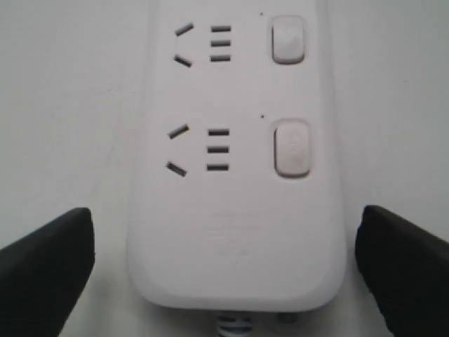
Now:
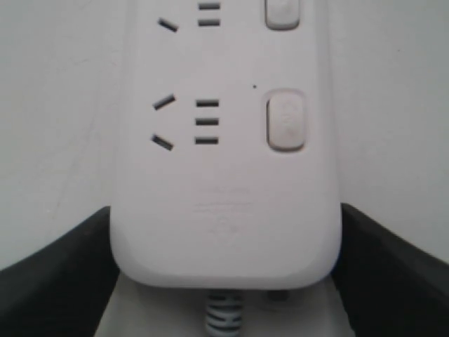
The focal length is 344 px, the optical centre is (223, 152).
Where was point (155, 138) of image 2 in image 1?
[169, 165]
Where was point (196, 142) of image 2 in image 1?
[208, 168]
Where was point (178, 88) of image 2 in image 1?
[191, 118]
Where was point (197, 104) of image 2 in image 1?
[209, 133]
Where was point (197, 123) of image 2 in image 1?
[209, 151]
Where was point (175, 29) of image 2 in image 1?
[189, 65]
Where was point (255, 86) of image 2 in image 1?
[262, 116]
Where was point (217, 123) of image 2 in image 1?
[227, 150]
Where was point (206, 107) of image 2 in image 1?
[217, 136]
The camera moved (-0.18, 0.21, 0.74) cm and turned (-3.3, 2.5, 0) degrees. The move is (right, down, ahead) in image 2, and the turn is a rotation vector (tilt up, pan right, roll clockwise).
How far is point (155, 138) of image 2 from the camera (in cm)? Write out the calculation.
In image 1: (169, 165)
Lens distortion: small
Without the rotation = (169, 165) rotated by (3.3, -2.5, 0) degrees = (154, 145)
Disparity in y = 145 - 138 = 7 px, too small to triangulate
Depth ≈ 11.2 cm
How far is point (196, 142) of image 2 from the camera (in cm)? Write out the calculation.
In image 1: (208, 168)
Lens distortion: small
Without the rotation = (208, 168) rotated by (3.3, -2.5, 0) degrees = (193, 148)
Disparity in y = 148 - 142 = 6 px, too small to triangulate
Depth ≈ 11.0 cm
